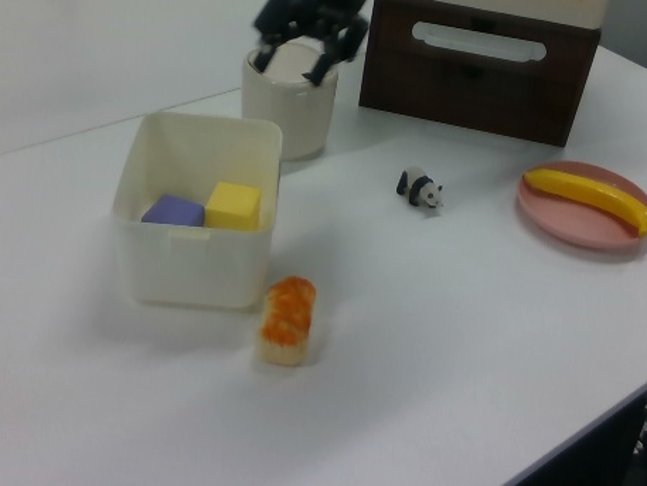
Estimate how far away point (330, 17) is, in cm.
101.2
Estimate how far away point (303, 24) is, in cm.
99.2
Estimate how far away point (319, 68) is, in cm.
107.1
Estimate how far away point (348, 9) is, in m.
0.980
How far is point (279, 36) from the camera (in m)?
0.991
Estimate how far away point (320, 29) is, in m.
1.015
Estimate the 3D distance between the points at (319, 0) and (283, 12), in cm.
4.6
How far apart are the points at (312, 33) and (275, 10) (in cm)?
6.4
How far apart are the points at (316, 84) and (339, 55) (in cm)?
4.6
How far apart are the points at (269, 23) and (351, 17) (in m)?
0.113
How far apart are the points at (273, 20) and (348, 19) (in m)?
0.105
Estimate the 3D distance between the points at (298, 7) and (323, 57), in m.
0.102
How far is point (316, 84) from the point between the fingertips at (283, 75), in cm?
4.6
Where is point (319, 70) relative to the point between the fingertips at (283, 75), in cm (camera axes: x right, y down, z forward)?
4.3, -0.9, 1.9
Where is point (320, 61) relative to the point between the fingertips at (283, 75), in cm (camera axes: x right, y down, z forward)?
4.5, -1.9, 1.9
